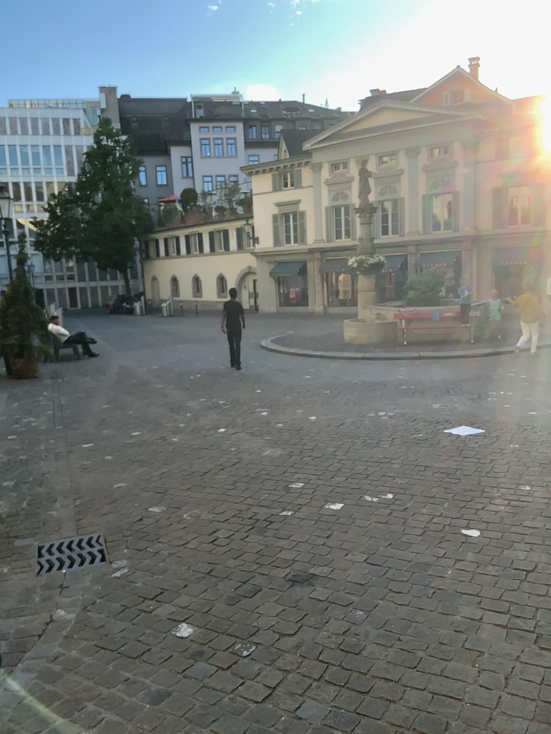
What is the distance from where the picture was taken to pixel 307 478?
4488 mm

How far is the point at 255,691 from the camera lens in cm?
210

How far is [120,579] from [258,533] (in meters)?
0.82

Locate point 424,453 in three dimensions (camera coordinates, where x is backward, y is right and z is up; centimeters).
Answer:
(-493, 121, -76)

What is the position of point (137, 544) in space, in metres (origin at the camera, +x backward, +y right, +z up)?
(-3.45, -0.77, -1.04)

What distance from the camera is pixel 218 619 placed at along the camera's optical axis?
2576mm

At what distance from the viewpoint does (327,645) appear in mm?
2352

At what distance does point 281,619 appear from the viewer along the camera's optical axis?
2.55 meters

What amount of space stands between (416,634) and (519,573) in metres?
0.76

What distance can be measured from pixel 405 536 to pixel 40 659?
191cm

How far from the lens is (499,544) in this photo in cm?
319

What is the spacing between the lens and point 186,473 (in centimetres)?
475

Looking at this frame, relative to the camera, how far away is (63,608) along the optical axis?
2758mm

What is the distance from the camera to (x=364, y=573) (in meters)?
2.93

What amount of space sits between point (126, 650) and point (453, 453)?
3226 mm

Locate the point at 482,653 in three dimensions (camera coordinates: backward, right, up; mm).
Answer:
(-2256, 762, -1082)
